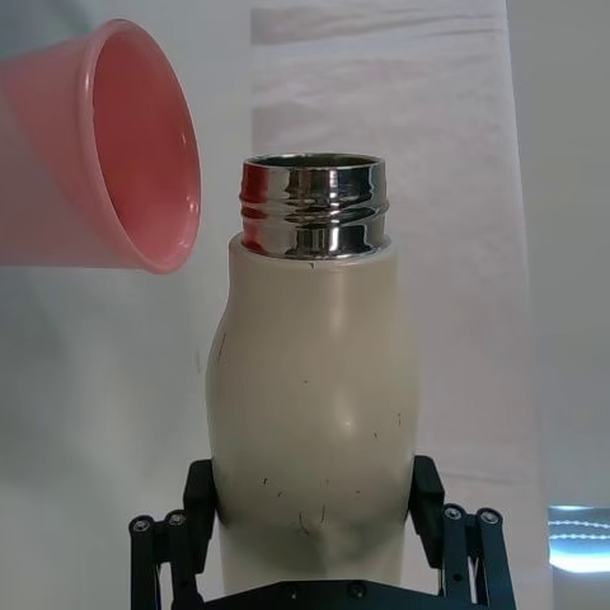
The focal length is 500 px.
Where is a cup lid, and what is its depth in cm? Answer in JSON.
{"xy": [74, 160], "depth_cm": 11.2}
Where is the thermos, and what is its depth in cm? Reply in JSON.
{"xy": [311, 407], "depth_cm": 13.0}
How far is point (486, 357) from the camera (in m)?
0.55
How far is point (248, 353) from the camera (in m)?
0.13
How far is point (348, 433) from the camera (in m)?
0.13
